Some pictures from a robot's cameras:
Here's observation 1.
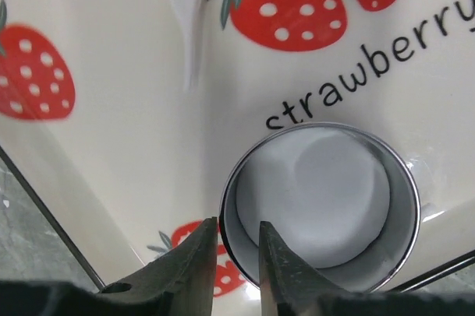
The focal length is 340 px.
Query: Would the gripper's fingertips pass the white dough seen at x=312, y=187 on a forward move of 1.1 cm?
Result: No.
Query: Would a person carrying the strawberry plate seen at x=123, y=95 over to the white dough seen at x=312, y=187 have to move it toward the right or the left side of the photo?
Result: Right.
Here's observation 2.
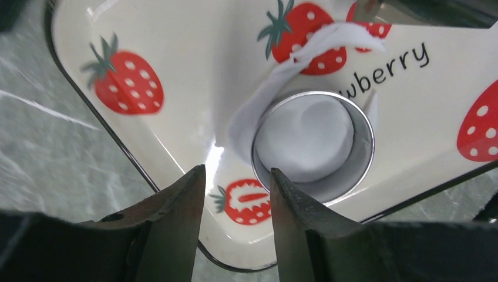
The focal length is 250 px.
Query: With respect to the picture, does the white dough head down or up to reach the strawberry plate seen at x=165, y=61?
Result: Up.
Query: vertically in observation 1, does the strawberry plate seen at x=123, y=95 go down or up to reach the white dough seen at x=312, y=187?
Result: Down.
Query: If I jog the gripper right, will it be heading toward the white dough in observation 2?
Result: Yes.
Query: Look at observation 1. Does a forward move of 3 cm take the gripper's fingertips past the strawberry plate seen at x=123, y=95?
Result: No.
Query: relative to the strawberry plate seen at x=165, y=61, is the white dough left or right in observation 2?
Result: Right.
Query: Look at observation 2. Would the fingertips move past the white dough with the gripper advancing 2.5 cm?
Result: No.
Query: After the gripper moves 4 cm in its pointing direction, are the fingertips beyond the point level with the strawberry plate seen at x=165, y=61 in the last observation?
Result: No.
